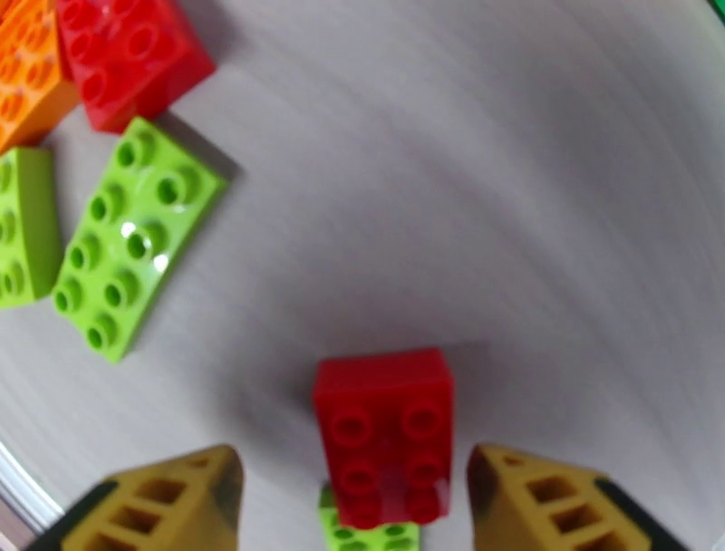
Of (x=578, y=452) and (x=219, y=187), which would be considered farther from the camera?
(x=578, y=452)

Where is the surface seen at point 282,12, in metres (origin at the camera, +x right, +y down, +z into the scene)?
(-0.021, -0.071, 0.080)

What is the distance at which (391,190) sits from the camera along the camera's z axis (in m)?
0.090

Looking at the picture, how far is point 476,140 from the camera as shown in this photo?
3.44 inches

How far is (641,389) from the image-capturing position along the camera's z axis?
0.103 metres

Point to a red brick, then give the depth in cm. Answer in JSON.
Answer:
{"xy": [385, 435], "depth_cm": 8.4}

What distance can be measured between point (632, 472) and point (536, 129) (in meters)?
0.147

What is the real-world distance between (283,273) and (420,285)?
0.115 ft

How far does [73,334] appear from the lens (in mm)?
100

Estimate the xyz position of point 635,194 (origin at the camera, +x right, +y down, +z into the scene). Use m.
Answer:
(0.084, -0.026, 0.089)

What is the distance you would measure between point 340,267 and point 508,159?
2.04 inches

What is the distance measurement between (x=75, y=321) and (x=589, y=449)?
0.178m

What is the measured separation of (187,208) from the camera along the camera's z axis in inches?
3.18

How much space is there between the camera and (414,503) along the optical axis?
3.35 inches

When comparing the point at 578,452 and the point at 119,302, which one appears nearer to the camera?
the point at 119,302

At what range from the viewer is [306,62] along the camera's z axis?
0.274 ft

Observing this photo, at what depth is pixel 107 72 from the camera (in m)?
0.062
